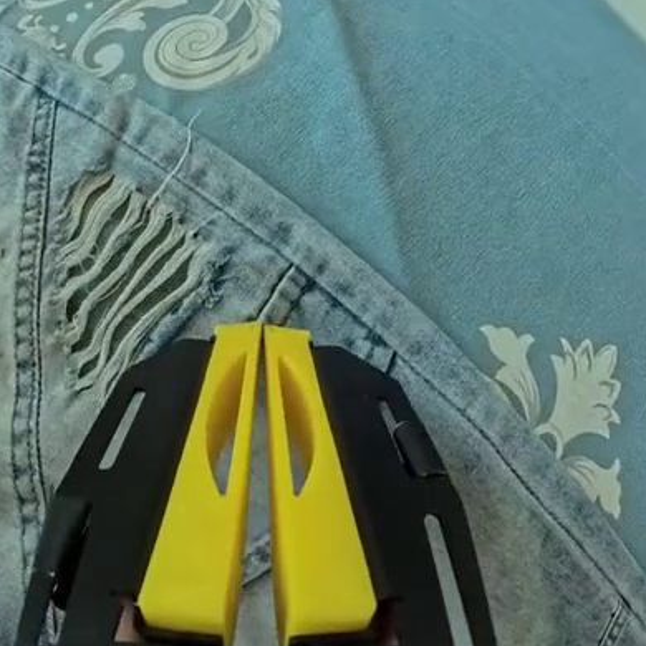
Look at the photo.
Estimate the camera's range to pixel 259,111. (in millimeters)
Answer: Approx. 261 mm.
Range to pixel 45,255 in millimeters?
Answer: Approx. 211 mm.
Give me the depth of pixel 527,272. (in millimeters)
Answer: Approx. 264 mm.
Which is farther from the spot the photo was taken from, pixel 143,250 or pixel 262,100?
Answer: Pixel 262,100.
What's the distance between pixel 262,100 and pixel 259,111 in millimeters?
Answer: Approx. 9 mm.
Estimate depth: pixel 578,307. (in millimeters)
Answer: Approx. 265 mm.
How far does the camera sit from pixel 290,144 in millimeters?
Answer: Approx. 258 mm.
